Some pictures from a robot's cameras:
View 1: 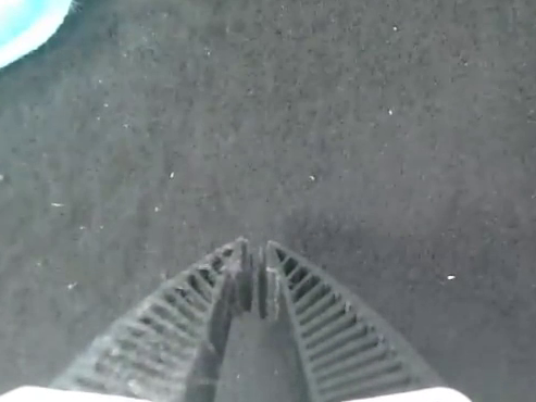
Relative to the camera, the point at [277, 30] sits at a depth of 16 cm.
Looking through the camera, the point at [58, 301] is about 16 cm away.
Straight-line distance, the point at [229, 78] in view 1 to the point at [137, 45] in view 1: 3 cm.
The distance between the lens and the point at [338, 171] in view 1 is 16 cm.
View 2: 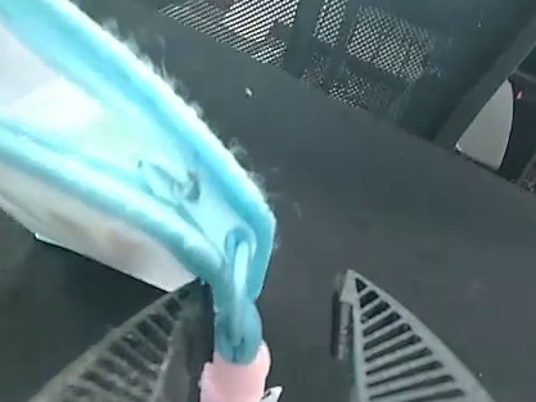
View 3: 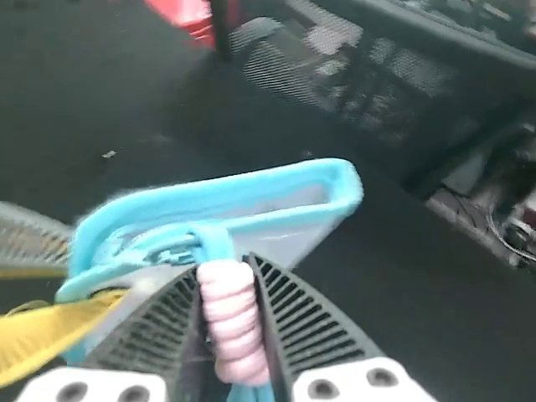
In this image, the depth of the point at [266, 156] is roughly 48 cm.
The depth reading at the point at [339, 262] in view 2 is 33 cm.
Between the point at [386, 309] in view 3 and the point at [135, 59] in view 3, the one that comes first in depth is the point at [386, 309] in view 3.
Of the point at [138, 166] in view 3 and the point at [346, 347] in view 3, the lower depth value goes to the point at [346, 347] in view 3.
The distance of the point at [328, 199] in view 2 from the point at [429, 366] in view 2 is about 27 cm.
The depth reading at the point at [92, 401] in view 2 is 9 cm.
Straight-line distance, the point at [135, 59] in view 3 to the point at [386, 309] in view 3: 47 cm.
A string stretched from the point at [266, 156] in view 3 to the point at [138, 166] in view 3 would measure 15 cm.
